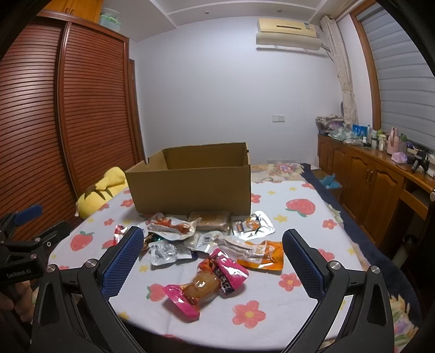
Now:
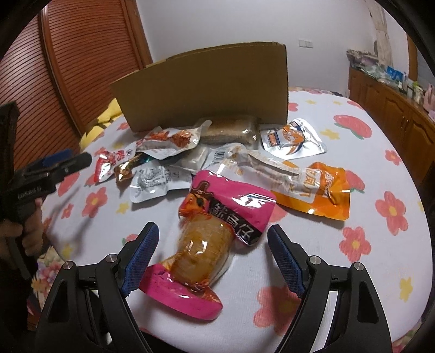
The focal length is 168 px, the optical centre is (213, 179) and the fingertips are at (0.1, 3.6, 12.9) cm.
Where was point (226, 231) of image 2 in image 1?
[216, 282]
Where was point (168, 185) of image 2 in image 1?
[177, 256]
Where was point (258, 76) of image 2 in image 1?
[231, 187]
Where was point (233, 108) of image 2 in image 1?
[214, 206]
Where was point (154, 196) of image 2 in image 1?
[168, 262]
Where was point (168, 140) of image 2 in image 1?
[174, 228]
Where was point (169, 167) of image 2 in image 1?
[177, 245]
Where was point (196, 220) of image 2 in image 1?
[205, 272]
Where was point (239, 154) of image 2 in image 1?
[218, 239]
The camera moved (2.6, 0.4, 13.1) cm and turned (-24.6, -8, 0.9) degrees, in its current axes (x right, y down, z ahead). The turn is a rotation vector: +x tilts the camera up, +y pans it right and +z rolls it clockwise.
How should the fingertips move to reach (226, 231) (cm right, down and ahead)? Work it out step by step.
Match in image 1: (216, 282)
Lens distortion: too large to triangulate
Depth by eye ≈ 11.0 cm
Right of the camera = (x - centre x) · depth / focal length = (226 - 213) · 11.0 / 168 = 0.9 cm
Down from the camera = (y - centre y) · depth / focal length = (231 - 179) · 11.0 / 168 = 3.4 cm
From the fingertips = (right, down, depth) - fingertips = (0.9, 3.4, 11.0) - (0.1, 3.6, 12.9) = (0.8, -0.2, -1.9) cm
Between the fingers? yes
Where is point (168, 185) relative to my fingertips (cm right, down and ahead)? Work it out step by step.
Match in image 1: (177, 256)
Lens distortion: too large to triangulate
Depth by eye ≈ 17.0 cm
Right of the camera = (x - centre x) · depth / focal length = (168 - 213) · 17.0 / 168 = -4.6 cm
Down from the camera = (y - centre y) · depth / focal length = (185 - 179) · 17.0 / 168 = 0.6 cm
From the fingertips = (right, down, depth) - fingertips = (-4.6, 0.6, 17.0) - (0.1, 3.6, 12.9) = (-4.7, -3.0, 4.1) cm
Between the fingers? no
